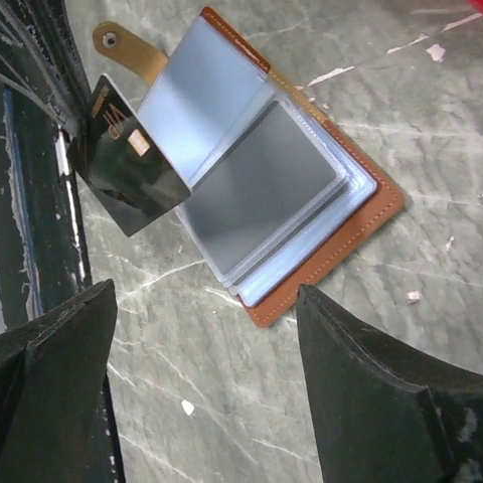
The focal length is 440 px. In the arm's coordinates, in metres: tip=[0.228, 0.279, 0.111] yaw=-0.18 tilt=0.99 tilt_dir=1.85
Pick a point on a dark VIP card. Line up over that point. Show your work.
Dark VIP card: at (131, 176)
Where the gripper would land: (310, 272)
Offset right in the picture ≈ -0.039 m
Offset up in the picture ≈ 0.044 m
Picture right, in the arm's axes = (cos(yaw), sin(yaw)) = (cos(-0.18), sin(-0.18)) = (0.984, -0.179)
Picture up, in the arm's axes = (-sin(yaw), cos(yaw)) = (0.179, 0.984)
Move = offset right × picture right + offset up × picture up = -0.039 × (0.984, -0.179) + 0.044 × (0.179, 0.984) = (-0.030, 0.050) m
New position = tip + move = (0.228, 0.279) + (-0.030, 0.050) = (0.198, 0.329) m
Length of the move = √((-0.030)² + 0.050²) = 0.058 m
Lined up to begin with (within 0.02 m)? 0.058 ≥ 0.02, so no
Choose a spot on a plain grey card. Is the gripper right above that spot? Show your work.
Plain grey card: at (267, 178)
Where the gripper would land: (310, 272)
Offset right in the picture ≈ -0.022 m
Offset up in the picture ≈ 0.050 m
Picture right, in the arm's axes = (cos(yaw), sin(yaw)) = (cos(-0.18), sin(-0.18)) = (0.984, -0.179)
Picture up, in the arm's axes = (-sin(yaw), cos(yaw)) = (0.179, 0.984)
Move = offset right × picture right + offset up × picture up = -0.022 × (0.984, -0.179) + 0.050 × (0.179, 0.984) = (-0.013, 0.053) m
New position = tip + move = (0.228, 0.279) + (-0.013, 0.053) = (0.215, 0.332) m
Length of the move = √((-0.013)² + 0.053²) = 0.055 m
Lined up (within 0.02 m)? 0.055 ≥ 0.02, so no
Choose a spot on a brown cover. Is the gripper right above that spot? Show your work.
Brown cover: at (385, 203)
Where the gripper would land: (310, 272)
Offset right in the picture ≈ 0.037 m
Offset up in the picture ≈ 0.034 m
Picture right, in the arm's axes = (cos(yaw), sin(yaw)) = (cos(-0.18), sin(-0.18)) = (0.984, -0.179)
Picture up, in the arm's axes = (-sin(yaw), cos(yaw)) = (0.179, 0.984)
Move = offset right × picture right + offset up × picture up = 0.037 × (0.984, -0.179) + 0.034 × (0.179, 0.984) = (0.042, 0.027) m
New position = tip + move = (0.228, 0.279) + (0.042, 0.027) = (0.270, 0.306) m
Length of the move = √(0.042² + 0.027²) = 0.050 m
Lined up (within 0.02 m)? 0.050 ≥ 0.02, so no
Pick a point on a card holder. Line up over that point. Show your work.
Card holder: at (216, 86)
Where the gripper would land: (310, 272)
Offset right in the picture ≈ -0.051 m
Offset up in the picture ≈ 0.102 m
Picture right, in the arm's axes = (cos(yaw), sin(yaw)) = (cos(-0.18), sin(-0.18)) = (0.984, -0.179)
Picture up, in the arm's axes = (-sin(yaw), cos(yaw)) = (0.179, 0.984)
Move = offset right × picture right + offset up × picture up = -0.051 × (0.984, -0.179) + 0.102 × (0.179, 0.984) = (-0.032, 0.109) m
New position = tip + move = (0.228, 0.279) + (-0.032, 0.109) = (0.196, 0.388) m
Length of the move = √((-0.032)² + 0.109²) = 0.114 m
Lined up to begin with (within 0.02 m)? 0.114 ≥ 0.02, so no
